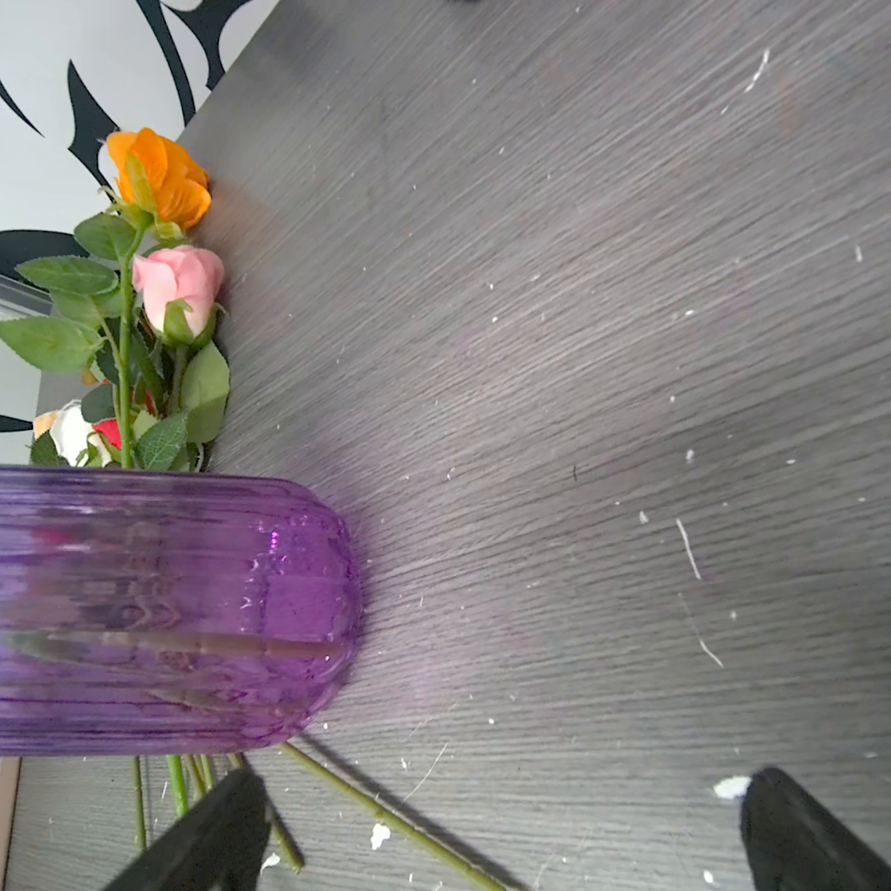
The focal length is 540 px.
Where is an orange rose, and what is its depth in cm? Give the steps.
Position in the image: (176, 198)
Endpoints: (141, 207), (173, 141)
Size in the image = √((173 - 141)² + (207 - 141)²) = 73 px
Physical size ≈ 5.4 cm
Depth = focal length · physical size / size in the image = 540 · 5.4 / 73 = 39.9 cm
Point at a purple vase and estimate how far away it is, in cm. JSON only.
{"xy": [5, 609], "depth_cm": 15.8}
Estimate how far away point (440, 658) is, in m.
0.20
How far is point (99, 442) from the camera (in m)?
0.36
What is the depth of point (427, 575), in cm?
21.0
